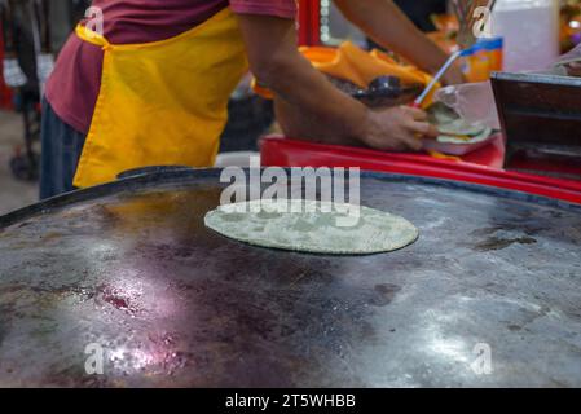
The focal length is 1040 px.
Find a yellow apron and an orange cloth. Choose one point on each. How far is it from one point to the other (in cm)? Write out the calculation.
Yellow apron: pixel (162, 100), depth ≈ 227.2 cm
Orange cloth: pixel (359, 67), depth ≈ 237.6 cm
Difference in the image plane ≈ 44.2 cm
Depth difference = 237.6 - 227.2 = 10.4 cm
Total distance = √(difference in the image plane² + depth difference²) = √(44.2² + 10.4²) = 45.4 cm
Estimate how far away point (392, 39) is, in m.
2.567
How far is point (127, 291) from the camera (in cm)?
154.6
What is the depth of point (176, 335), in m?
1.445
